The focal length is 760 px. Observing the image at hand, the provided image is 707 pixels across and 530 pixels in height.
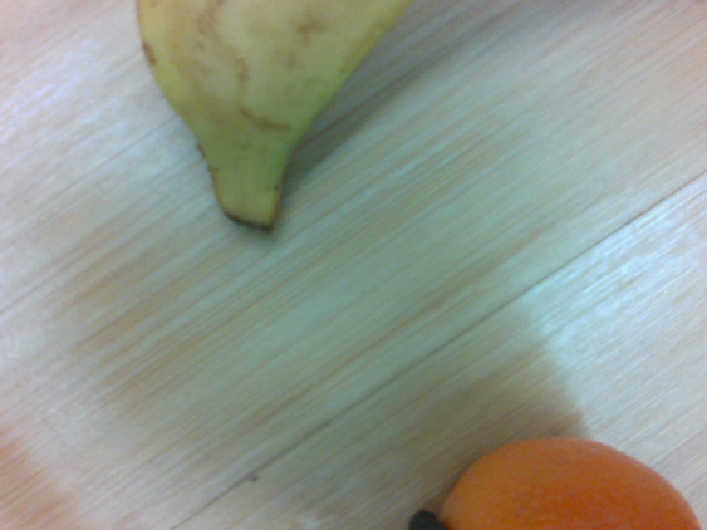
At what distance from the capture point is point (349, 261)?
0.152 m

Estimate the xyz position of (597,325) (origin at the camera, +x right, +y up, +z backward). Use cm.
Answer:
(5.2, -1.3, -16.2)

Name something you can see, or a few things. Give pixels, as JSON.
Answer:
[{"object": "tangerine", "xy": [573, 504]}]

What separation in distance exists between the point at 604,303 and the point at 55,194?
0.112 m

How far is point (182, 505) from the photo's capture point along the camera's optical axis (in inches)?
6.11

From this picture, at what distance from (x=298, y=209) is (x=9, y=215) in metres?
0.052

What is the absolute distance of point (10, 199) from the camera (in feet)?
0.460

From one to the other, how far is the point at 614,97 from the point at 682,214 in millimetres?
29

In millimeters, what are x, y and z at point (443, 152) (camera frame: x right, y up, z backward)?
(18, 22, -150)

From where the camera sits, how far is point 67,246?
145mm

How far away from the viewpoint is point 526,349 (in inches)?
6.35

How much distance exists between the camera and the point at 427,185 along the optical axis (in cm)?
15.1

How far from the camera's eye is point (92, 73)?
0.456ft

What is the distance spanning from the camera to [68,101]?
0.139 m

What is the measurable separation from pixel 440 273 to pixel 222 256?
44mm
